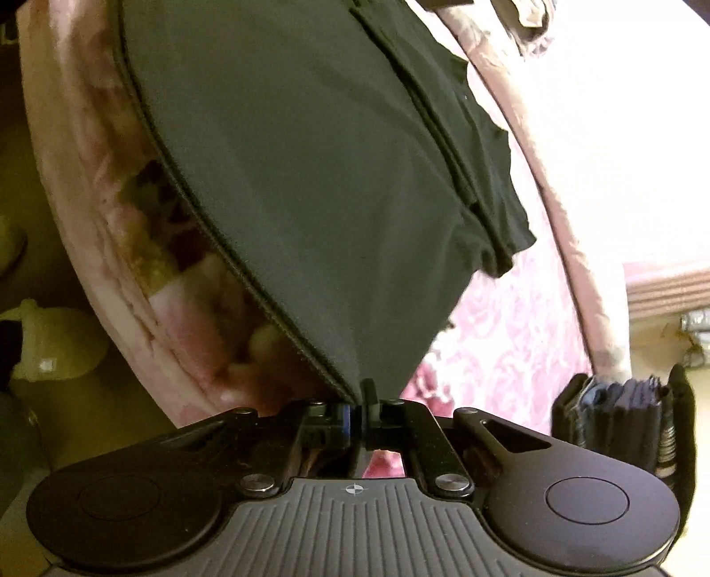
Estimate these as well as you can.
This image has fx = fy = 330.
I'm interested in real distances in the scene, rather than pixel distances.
Measure pixel (490,59) to pixel (342,181), straight line. Tell me briefly. Close to 61.7 cm.
Distance, pixel (207,307) to pixel (149,452)? Tell me briefly. Around 9.7 cm, point to point.
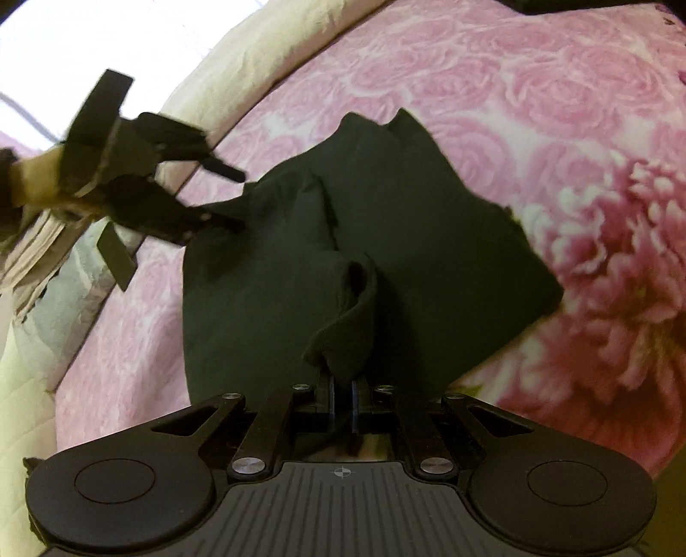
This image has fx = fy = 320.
Measure pixel (256,116) to pixel (143,129), straight line. Tell me briefly. Close to 35.0 cm.
Distance, pixel (445,331) to pixel (351,119)? Tell me briefly. Around 28.5 cm, point to point.
